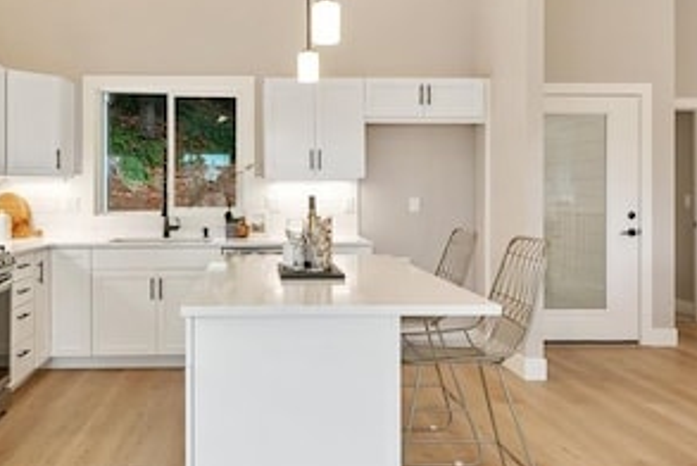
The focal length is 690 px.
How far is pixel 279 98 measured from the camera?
5.22 meters

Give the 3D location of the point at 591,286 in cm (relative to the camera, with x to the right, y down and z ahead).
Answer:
(197, 44, 598)

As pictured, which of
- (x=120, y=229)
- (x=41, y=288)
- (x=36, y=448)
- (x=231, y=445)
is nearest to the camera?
(x=231, y=445)

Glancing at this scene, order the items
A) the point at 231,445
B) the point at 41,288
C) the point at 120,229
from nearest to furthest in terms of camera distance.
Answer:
the point at 231,445
the point at 41,288
the point at 120,229

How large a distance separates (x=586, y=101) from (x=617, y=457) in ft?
10.8

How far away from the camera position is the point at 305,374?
2074 millimetres

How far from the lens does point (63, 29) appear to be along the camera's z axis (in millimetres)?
5266

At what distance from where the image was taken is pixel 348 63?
5597mm

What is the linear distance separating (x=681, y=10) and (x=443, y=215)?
313cm

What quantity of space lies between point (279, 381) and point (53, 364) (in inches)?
132

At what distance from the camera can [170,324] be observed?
4.80m

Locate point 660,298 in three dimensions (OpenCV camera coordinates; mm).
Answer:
(2554, 535, 6071)

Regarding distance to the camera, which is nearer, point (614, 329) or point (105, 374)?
point (105, 374)

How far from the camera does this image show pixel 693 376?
4.95m

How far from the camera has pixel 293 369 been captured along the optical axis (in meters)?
2.07

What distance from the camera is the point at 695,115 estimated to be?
6847 mm

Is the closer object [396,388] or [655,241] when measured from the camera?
[396,388]

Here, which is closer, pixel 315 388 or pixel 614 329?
pixel 315 388

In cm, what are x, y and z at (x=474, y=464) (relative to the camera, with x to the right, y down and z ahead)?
(55, 105, 325)

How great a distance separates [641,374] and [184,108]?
386cm

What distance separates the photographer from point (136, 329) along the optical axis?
4.76 meters

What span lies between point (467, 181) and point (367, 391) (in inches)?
155

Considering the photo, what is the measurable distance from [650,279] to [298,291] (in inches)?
177
